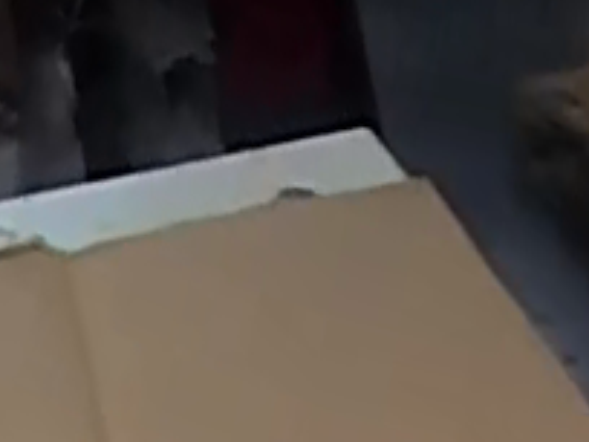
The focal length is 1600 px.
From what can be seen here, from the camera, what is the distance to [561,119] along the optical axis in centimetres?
234.6

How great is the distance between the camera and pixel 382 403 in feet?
3.050

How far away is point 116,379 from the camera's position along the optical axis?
0.959 metres

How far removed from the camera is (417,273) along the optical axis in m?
0.866

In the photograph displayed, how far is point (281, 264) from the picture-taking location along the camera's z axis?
0.895 m

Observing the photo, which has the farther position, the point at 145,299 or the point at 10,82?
the point at 10,82

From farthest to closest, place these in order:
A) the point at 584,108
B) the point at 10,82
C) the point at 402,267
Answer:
1. the point at 584,108
2. the point at 10,82
3. the point at 402,267

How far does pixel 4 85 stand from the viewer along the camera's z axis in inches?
70.42

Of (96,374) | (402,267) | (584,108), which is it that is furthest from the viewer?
(584,108)

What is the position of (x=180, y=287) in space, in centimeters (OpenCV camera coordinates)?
(-6.5, 3.8, 91.6)

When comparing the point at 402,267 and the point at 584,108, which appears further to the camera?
the point at 584,108

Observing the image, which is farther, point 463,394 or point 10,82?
point 10,82

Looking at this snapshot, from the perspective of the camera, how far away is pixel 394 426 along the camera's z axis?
0.937 metres

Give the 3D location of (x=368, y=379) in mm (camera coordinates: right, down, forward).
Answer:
(42, 91, 916)

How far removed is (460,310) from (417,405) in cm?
7.9

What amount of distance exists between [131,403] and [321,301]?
0.149 meters

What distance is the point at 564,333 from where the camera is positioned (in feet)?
6.891

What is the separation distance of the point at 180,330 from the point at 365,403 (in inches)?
4.52

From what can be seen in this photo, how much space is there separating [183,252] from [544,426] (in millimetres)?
223

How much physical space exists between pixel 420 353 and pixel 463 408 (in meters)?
0.046

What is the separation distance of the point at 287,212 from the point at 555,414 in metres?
0.184

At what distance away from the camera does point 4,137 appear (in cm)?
179.4

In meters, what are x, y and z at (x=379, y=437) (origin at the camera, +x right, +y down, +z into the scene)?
(0.050, 0.128, 0.945)
